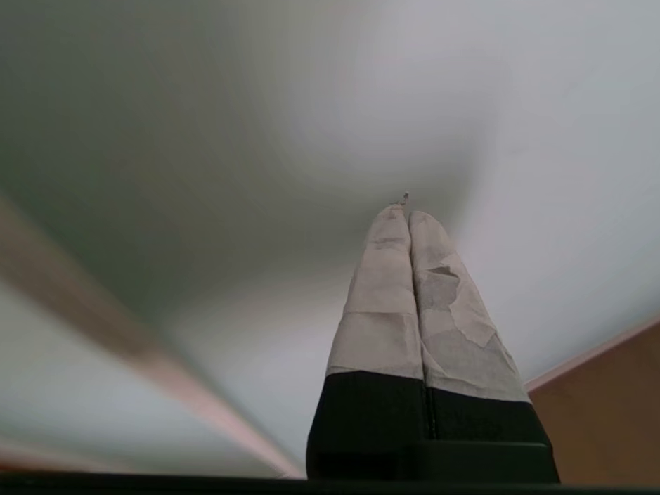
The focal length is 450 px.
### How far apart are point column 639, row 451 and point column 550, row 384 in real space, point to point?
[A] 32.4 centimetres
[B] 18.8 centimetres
B

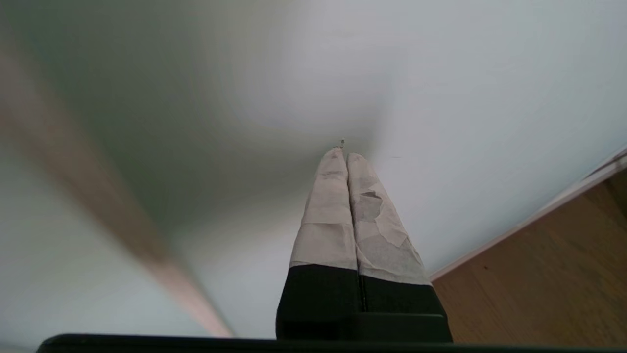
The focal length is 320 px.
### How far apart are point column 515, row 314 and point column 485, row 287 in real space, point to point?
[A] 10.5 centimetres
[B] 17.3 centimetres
A

